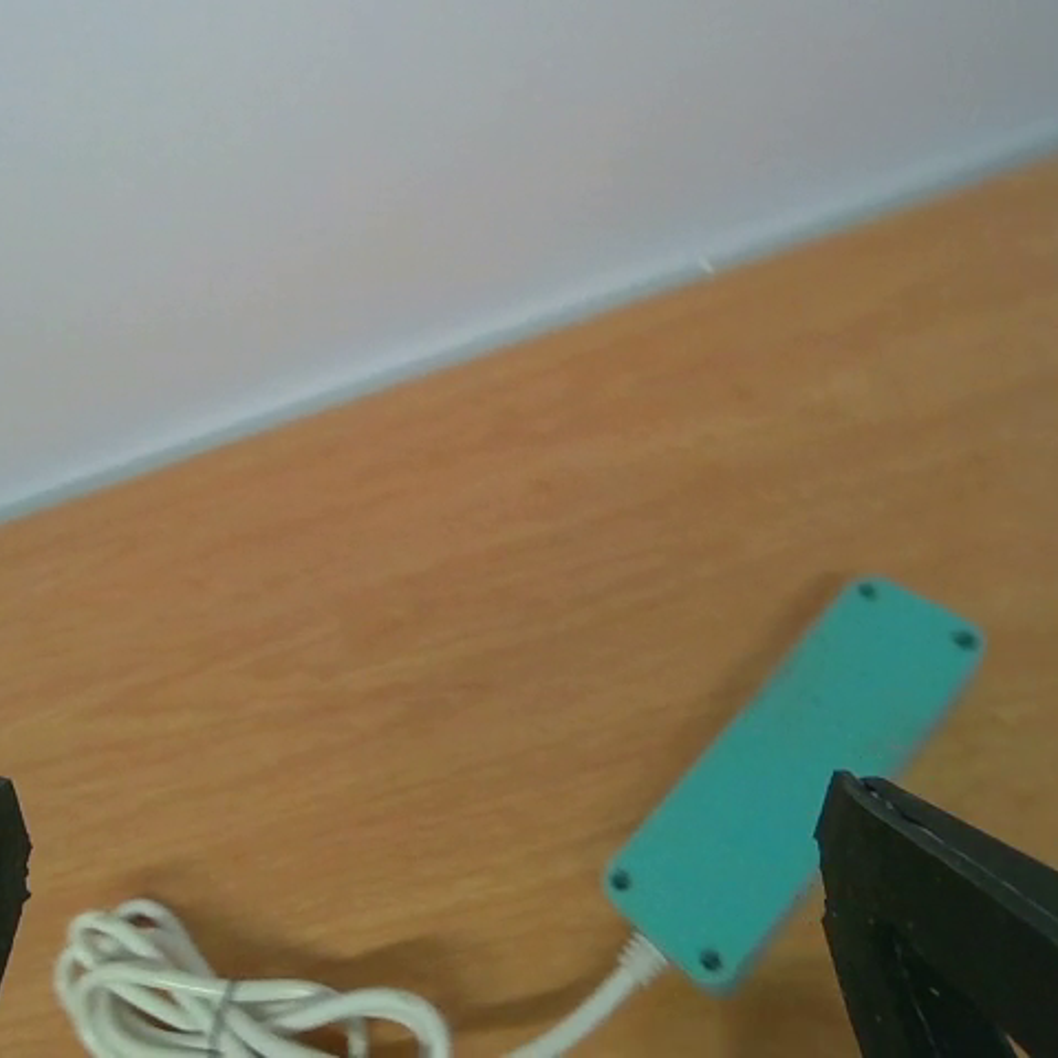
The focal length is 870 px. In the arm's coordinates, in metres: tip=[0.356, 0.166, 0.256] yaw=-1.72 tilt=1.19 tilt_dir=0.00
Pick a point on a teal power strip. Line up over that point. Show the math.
Teal power strip: pixel (715, 869)
Going straight down, the gripper lands: below the image
Offset right in the image ≈ 0.026 m
Offset up in the image ≈ 0.065 m
Image right, in the arm's axes = (cos(yaw), sin(yaw)) = (cos(-1.72), sin(-1.72)) = (-0.149, -0.989)
Image up, in the arm's axes = (-sin(yaw), cos(yaw)) = (0.989, -0.149)
Move = offset right * image right + offset up * image up = 0.026 * (-0.149, -0.989) + 0.065 * (0.989, -0.149) = (0.060, -0.035) m
Goal = tip + move = (0.356, 0.166) + (0.060, -0.035) = (0.416, 0.131) m
Length of the move = sqrt(0.060^2 + (-0.035)^2) = 0.069 m
Lined up to begin with (within 0.02 m)? 0.069 >= 0.02, so no
